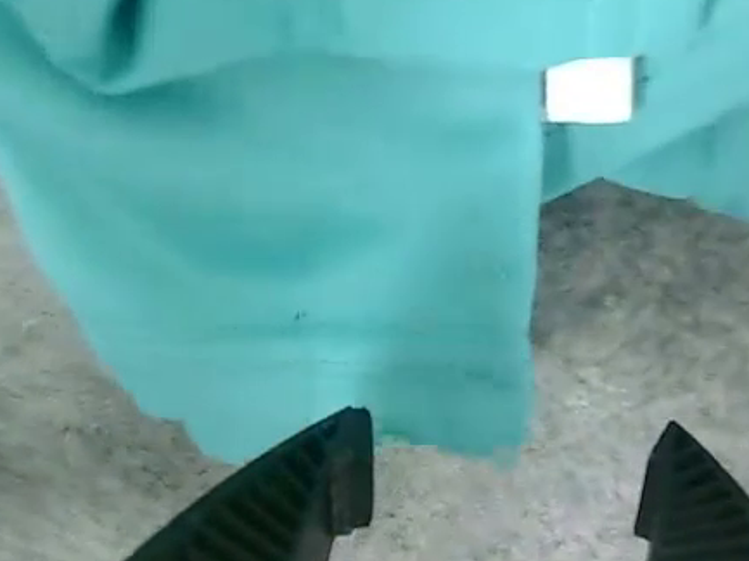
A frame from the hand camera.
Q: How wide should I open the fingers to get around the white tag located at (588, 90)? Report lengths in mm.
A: 14
